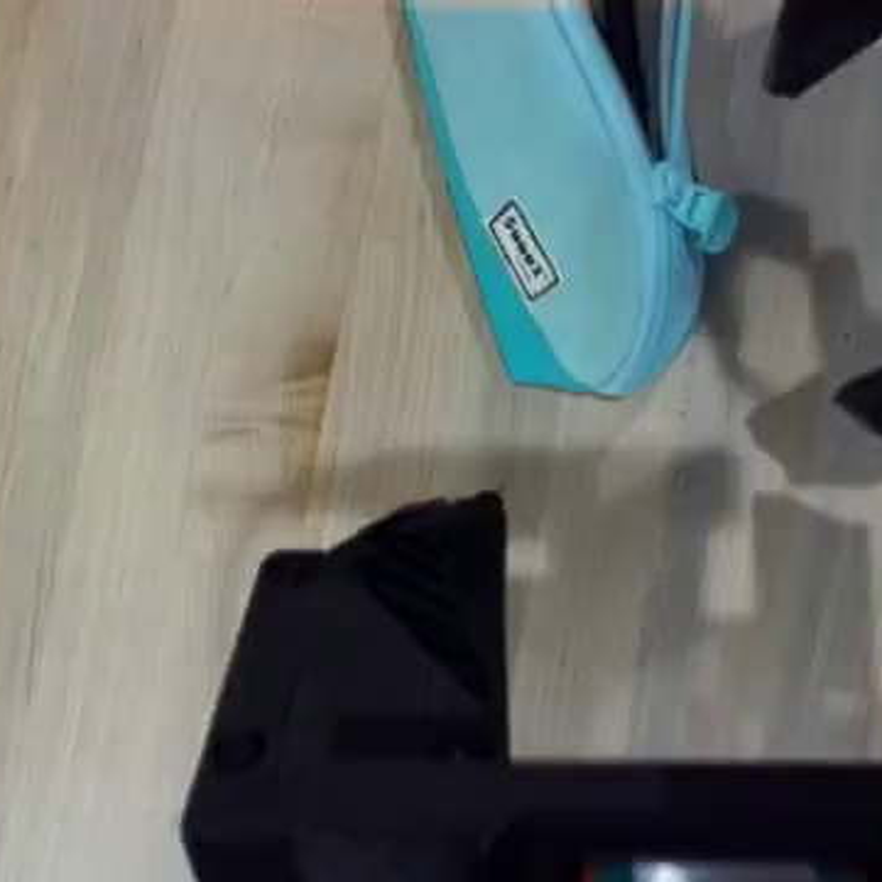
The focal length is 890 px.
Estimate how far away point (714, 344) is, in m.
0.351
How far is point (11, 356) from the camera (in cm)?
35.3
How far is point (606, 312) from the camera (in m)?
0.289
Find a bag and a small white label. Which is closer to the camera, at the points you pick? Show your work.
Bag: at (589, 216), depth ≈ 28.0 cm
Small white label: at (527, 260), depth ≈ 30.9 cm
Comparison: 28.0 < 30.9
Closer: bag
